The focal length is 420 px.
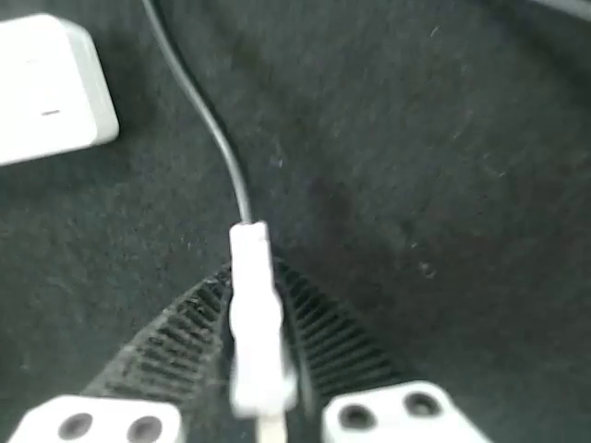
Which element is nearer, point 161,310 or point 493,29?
point 493,29

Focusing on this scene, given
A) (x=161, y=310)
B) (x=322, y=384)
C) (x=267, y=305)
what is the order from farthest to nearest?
(x=161, y=310) → (x=267, y=305) → (x=322, y=384)

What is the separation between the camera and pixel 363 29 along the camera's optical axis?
11.3 centimetres

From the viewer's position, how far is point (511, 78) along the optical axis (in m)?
0.116

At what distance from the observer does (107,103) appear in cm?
11.5

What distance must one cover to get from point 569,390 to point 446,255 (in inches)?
2.71

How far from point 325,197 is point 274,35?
47mm

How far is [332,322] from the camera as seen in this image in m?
0.102

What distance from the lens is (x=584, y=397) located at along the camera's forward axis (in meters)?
0.144

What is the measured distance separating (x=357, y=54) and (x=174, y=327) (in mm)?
85

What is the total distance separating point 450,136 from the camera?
121mm

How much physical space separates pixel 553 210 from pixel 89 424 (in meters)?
0.131

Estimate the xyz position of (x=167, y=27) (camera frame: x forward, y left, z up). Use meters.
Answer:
(0.113, 0.033, 0.051)

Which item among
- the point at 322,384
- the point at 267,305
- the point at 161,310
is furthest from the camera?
the point at 161,310

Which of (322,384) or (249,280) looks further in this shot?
(249,280)

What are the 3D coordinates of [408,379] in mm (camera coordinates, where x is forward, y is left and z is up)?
(85, -24, -33)

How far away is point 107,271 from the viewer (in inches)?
5.25

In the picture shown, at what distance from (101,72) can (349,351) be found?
97 millimetres

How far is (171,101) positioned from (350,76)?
5.1 cm

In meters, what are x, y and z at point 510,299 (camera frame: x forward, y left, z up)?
(0.134, -0.070, -0.027)

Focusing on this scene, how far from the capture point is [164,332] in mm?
97

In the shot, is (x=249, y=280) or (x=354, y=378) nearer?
(x=354, y=378)

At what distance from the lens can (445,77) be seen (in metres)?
0.116
